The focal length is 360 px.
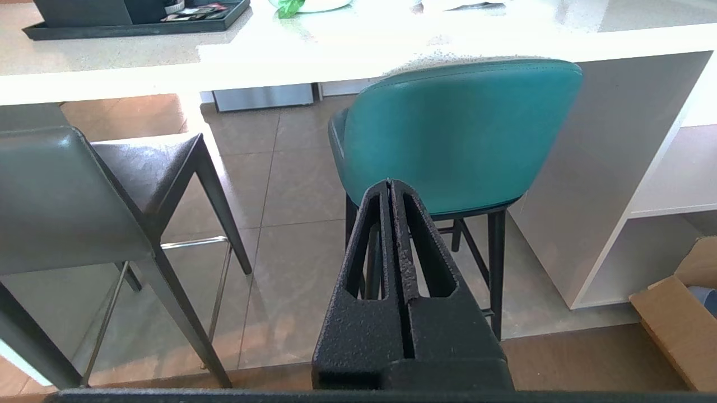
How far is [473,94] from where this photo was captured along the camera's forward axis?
481 mm

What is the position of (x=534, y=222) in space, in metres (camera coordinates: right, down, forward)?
(0.559, 0.066, 1.158)

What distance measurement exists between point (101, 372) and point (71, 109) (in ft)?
7.232

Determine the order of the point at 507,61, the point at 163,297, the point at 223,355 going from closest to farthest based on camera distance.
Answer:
the point at 507,61 < the point at 163,297 < the point at 223,355

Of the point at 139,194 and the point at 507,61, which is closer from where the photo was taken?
the point at 507,61

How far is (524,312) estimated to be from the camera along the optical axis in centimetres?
111.0

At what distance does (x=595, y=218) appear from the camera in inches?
33.92

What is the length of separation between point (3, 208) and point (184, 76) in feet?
1.150

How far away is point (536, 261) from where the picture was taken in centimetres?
126.4

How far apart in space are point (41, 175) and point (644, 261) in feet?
4.761

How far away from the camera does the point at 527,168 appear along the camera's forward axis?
2.024ft

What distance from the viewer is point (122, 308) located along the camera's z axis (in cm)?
119.1

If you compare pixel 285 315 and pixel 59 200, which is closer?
pixel 59 200

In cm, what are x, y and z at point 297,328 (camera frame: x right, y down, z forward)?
(-19.5, 39.0, 110.9)

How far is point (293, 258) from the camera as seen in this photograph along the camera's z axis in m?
1.330

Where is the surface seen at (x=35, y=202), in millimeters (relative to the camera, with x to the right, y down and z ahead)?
(-497, 2, 543)

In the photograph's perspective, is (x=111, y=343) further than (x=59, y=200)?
Yes

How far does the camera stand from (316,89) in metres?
2.295

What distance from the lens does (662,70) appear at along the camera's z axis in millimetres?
644

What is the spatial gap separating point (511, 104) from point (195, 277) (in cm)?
118.9

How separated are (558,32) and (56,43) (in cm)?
81.7

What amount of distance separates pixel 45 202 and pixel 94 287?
802 millimetres

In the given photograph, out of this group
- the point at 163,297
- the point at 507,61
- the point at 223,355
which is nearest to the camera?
the point at 507,61
